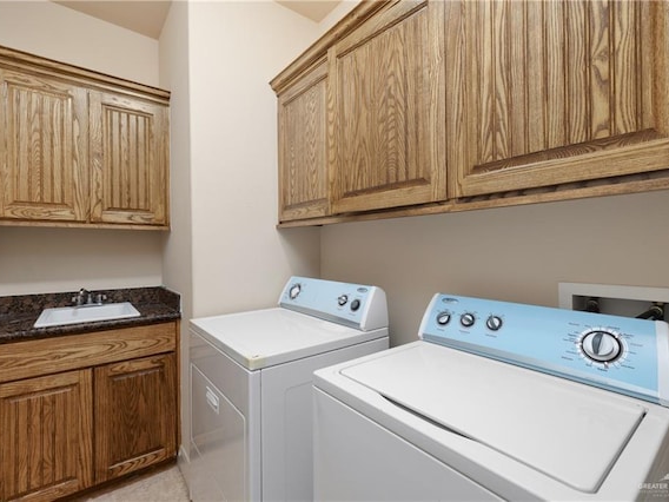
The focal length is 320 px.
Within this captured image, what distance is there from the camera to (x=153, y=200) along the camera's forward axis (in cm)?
202

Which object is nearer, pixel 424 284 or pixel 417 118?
pixel 417 118

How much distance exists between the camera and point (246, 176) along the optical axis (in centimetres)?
181

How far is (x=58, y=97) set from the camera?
1.75m

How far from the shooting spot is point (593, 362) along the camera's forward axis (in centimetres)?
81

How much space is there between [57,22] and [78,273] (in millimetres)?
1565

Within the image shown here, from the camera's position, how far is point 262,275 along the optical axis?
186cm

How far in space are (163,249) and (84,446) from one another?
1.19 metres

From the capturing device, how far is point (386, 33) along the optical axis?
3.86 ft

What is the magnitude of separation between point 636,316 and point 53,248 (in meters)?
2.82

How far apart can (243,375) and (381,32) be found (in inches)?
51.8

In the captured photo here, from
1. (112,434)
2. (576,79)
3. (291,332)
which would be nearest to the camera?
(576,79)

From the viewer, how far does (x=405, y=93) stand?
1.12 meters

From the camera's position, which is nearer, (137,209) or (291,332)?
(291,332)

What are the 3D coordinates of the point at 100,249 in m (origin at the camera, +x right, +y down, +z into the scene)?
(-1.56, -0.01, 2.12)

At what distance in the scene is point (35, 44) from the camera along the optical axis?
1.92 meters

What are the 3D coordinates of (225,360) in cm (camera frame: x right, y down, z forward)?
(-41, 41, 121)

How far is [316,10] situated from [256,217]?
1365 mm

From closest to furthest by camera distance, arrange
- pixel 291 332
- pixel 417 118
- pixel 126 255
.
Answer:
pixel 417 118
pixel 291 332
pixel 126 255

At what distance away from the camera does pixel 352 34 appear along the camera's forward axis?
4.34 ft

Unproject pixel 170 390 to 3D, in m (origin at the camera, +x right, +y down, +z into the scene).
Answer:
(-0.96, 0.81, 1.86)

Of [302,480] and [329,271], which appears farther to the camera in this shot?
[329,271]

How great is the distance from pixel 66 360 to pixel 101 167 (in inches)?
42.2
